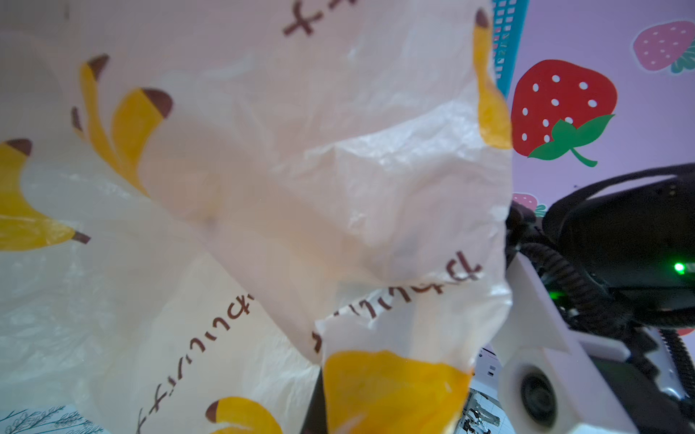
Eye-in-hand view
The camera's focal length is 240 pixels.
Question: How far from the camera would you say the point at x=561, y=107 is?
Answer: 0.506 meters

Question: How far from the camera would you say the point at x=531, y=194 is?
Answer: 0.578 meters

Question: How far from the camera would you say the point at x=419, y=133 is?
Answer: 0.055 meters

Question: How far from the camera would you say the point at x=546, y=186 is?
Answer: 0.556 meters

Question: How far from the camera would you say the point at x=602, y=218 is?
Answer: 0.150 meters

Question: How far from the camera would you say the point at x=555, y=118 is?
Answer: 0.516 meters

